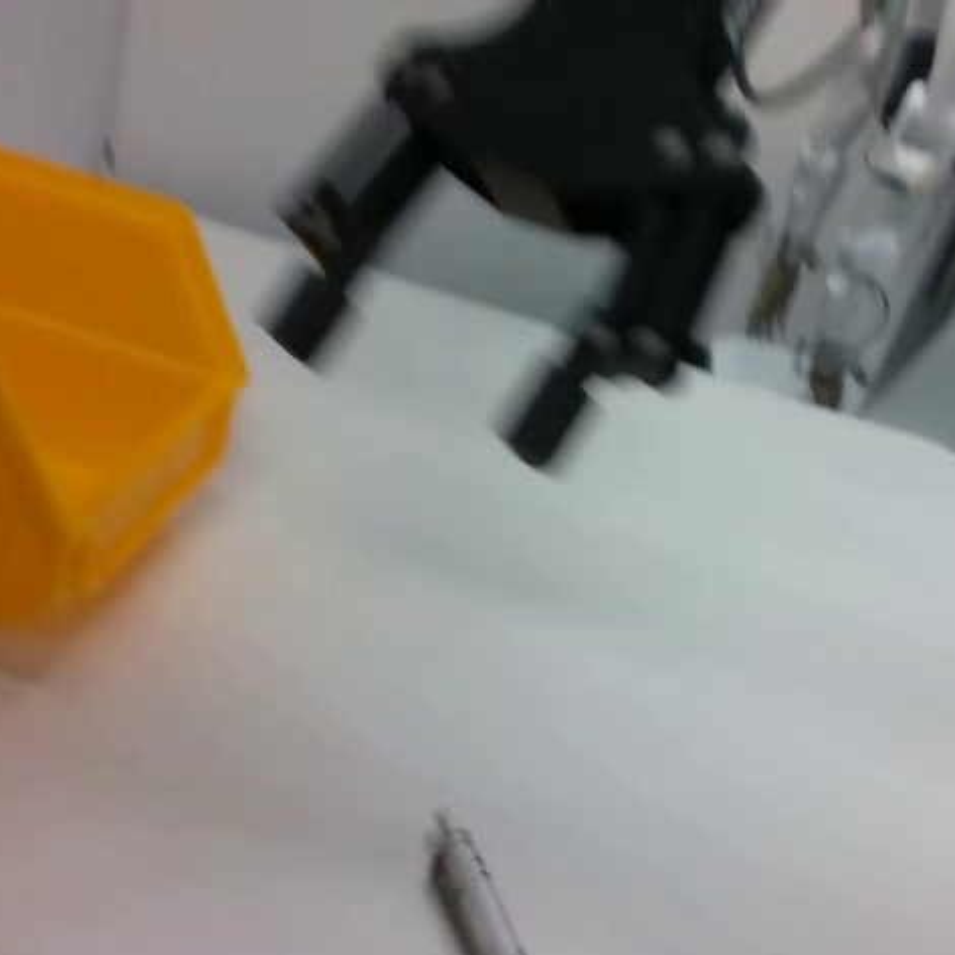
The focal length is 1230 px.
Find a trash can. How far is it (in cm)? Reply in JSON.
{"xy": [21, 445], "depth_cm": 35.7}
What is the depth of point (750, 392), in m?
0.771
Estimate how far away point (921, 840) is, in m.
0.437
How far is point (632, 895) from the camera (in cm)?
38.0
